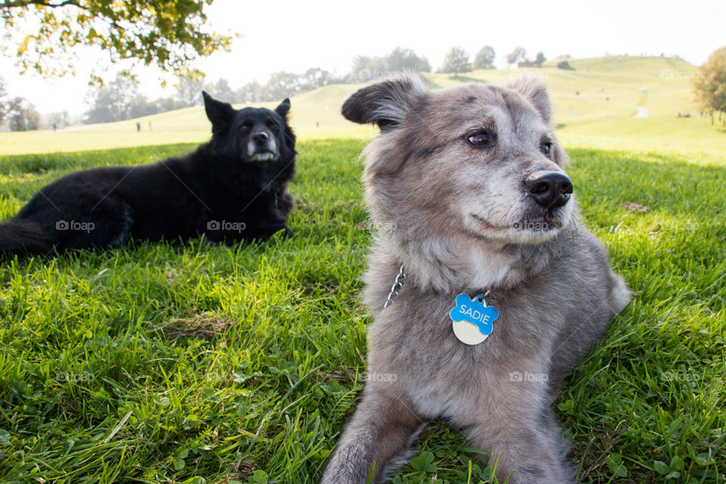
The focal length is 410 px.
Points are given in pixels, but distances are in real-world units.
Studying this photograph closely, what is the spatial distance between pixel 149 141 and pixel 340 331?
23.5 metres

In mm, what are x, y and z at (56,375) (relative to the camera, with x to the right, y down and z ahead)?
(-1638, 713, 2199)

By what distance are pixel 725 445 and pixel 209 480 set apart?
7.46 feet

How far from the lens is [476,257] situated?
2.30m

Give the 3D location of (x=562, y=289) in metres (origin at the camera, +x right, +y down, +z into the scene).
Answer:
(1.11, 0.26, 2.29)

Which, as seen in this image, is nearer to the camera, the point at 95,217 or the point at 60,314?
the point at 60,314

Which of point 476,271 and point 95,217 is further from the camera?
point 95,217

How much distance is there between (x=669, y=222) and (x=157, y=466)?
5.04 m

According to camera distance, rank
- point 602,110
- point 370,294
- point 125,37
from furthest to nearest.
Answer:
point 602,110, point 125,37, point 370,294

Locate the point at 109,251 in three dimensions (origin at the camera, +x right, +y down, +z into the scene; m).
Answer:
(-2.58, 0.10, 4.19)

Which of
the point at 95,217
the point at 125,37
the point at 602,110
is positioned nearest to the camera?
the point at 95,217

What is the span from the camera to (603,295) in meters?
2.73

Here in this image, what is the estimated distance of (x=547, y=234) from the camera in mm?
2014

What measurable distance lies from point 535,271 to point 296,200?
429 centimetres

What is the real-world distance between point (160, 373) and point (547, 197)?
2288 millimetres

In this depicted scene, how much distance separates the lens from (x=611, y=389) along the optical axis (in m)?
2.20

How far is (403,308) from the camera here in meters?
2.32

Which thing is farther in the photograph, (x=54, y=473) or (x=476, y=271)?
(x=476, y=271)

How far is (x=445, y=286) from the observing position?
2305mm

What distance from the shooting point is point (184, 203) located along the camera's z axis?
4789mm

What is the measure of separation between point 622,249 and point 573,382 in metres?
2.04

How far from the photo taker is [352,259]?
12.1 feet

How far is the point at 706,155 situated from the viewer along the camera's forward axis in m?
11.7
